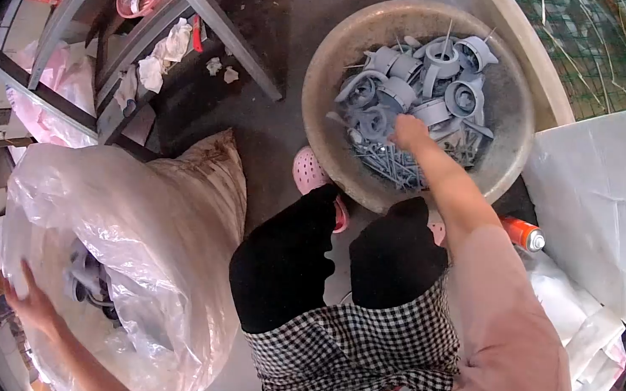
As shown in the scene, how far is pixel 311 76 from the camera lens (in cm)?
56.9

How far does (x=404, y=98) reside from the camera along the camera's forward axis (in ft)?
1.941

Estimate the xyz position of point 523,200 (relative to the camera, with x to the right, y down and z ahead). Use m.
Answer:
(0.635, 0.005, 0.601)

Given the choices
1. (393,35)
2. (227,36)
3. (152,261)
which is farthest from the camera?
(393,35)

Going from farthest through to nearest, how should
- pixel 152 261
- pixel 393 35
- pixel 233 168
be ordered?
pixel 233 168 → pixel 393 35 → pixel 152 261

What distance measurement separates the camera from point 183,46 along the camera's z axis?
470 mm

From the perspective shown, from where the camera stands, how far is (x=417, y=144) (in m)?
0.442

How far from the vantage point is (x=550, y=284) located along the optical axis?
37.9 cm

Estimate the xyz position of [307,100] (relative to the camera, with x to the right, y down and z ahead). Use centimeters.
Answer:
(-1.7, -22.0, 57.8)

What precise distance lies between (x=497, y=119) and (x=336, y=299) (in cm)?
64.2

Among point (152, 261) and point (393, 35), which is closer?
point (152, 261)

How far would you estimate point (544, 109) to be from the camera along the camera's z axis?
383 millimetres

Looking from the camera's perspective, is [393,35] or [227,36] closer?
[227,36]

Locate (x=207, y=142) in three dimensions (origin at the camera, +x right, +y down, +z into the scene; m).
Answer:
(-0.363, -0.183, 0.828)

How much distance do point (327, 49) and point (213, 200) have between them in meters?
0.484

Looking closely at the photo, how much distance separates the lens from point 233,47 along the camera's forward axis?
1.760 feet

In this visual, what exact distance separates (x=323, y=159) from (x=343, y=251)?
0.228 metres

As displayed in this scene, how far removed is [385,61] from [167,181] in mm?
615

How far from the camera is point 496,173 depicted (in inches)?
20.42

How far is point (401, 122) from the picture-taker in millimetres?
497

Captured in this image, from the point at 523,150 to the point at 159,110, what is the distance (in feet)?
4.020

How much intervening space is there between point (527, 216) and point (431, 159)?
53.5 cm
